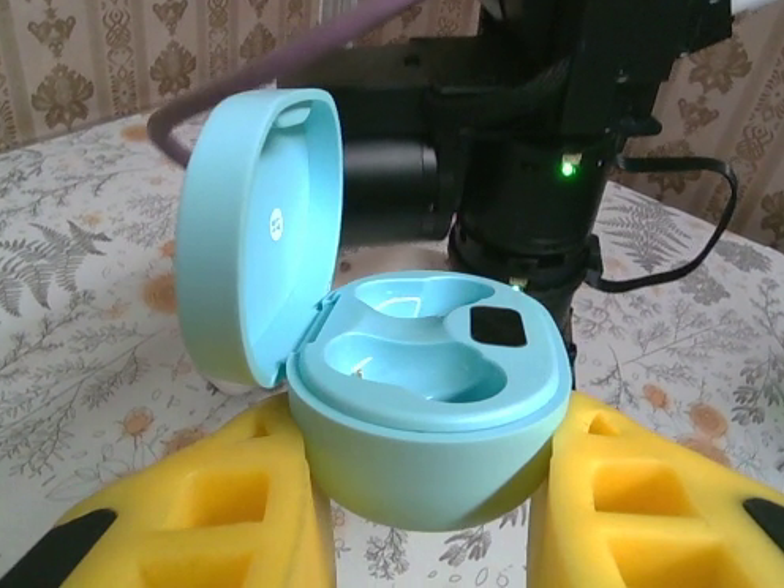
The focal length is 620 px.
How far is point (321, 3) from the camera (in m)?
0.943
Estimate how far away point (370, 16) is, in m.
0.159
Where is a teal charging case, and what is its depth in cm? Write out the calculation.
Pixel: (388, 429)
Opposite edges: (190, 160), (529, 496)
Size in pixels = √((529 - 190)² + (496 - 160)²) = 477 px
Physical size ≈ 5.7 cm
Depth = focal length × physical size / size in pixels = 620 × 5.7 / 477 = 7.4 cm
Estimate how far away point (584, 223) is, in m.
0.236
